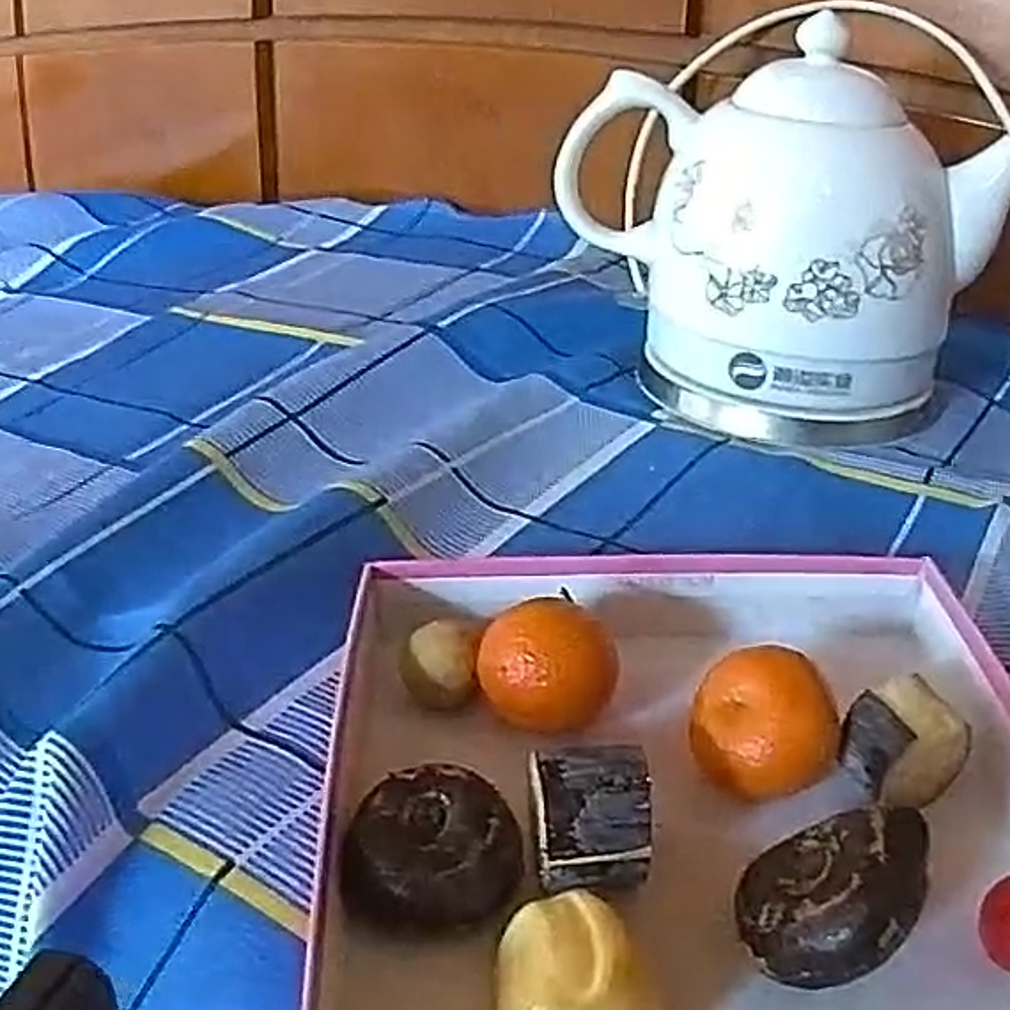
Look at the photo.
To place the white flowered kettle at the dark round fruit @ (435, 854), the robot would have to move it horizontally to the left in the image.
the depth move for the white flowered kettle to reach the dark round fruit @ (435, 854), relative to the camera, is closer
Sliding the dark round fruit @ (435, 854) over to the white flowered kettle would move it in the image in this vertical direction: up.
